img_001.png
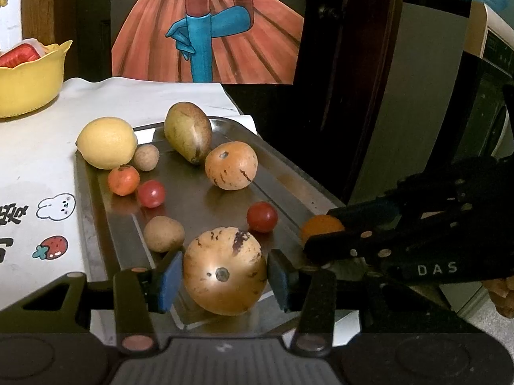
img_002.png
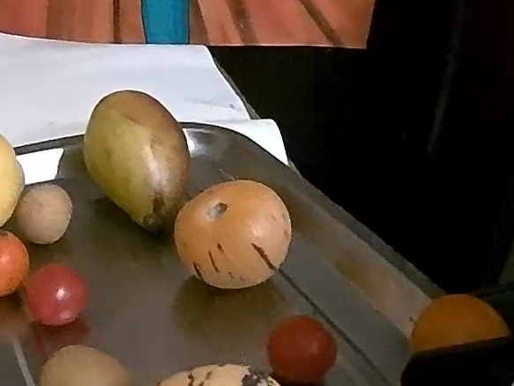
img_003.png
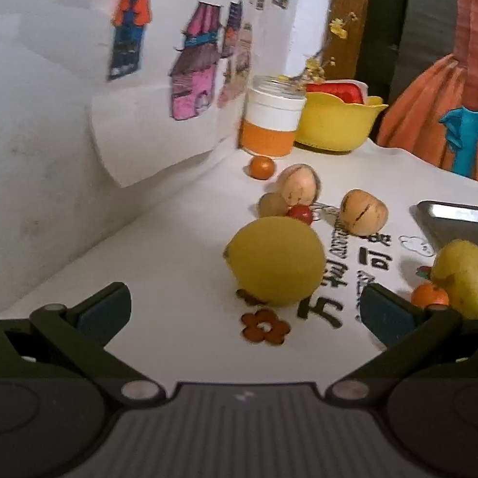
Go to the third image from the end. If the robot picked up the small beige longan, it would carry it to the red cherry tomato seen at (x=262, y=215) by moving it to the right in the frame.
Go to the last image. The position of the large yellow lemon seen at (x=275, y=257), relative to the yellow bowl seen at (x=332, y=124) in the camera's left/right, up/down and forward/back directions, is 0.118 m to the left, 0.152 m down and 0.333 m back.
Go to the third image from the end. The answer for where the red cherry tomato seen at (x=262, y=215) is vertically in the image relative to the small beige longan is down.
